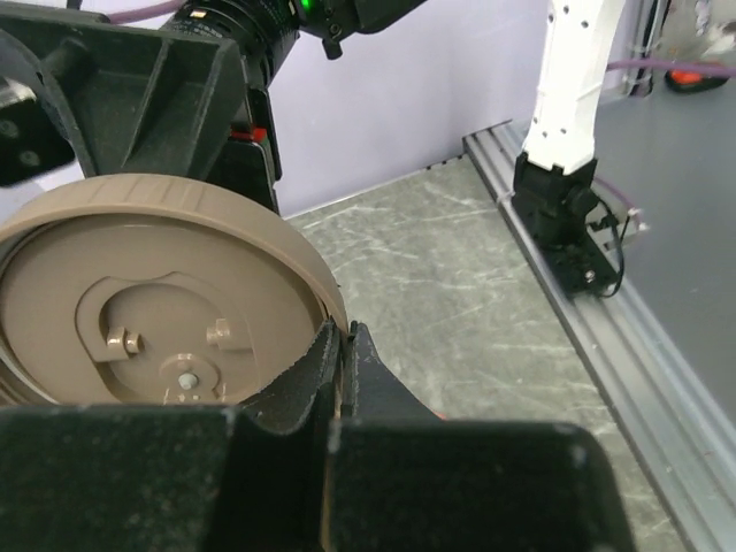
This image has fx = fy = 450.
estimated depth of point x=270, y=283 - 13.4 cm
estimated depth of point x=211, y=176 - 20.5 cm
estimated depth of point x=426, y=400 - 53.6 cm
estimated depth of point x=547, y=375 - 51.3 cm
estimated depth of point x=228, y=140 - 18.8 cm
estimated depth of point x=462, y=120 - 79.6 cm
